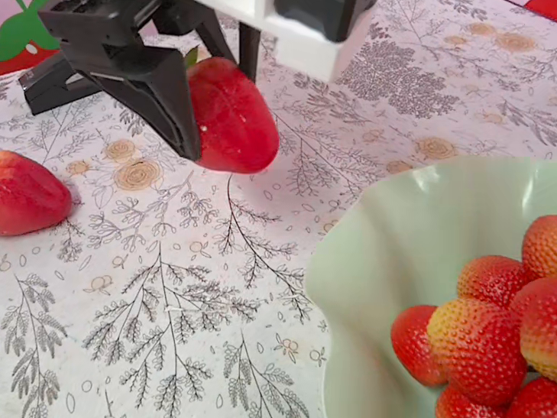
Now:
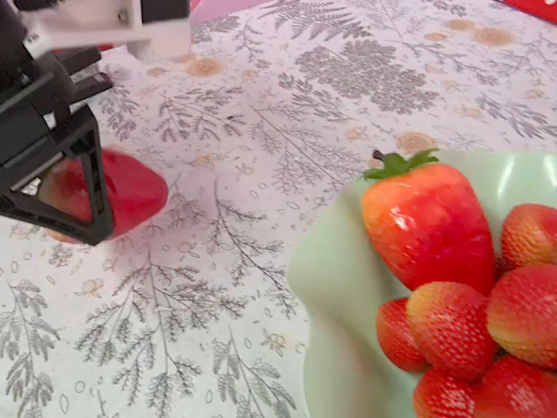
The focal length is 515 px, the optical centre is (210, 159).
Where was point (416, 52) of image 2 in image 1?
[436, 55]
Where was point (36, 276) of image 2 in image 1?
[44, 270]
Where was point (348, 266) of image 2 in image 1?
[367, 272]
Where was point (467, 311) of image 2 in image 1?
[499, 331]
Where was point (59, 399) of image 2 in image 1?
[66, 398]
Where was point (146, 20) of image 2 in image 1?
moved
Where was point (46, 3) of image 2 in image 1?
moved
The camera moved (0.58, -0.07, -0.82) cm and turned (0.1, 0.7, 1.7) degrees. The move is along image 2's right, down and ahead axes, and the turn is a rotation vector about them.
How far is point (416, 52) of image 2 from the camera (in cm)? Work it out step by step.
Same point in image 1: (436, 55)
Lens distortion: small, but non-square pixels can throw off triangulation
Depth ≈ 53.5 cm
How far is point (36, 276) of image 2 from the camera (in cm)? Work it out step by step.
Same point in image 1: (44, 270)
Lens distortion: small, but non-square pixels can throw off triangulation
Depth ≈ 36.1 cm
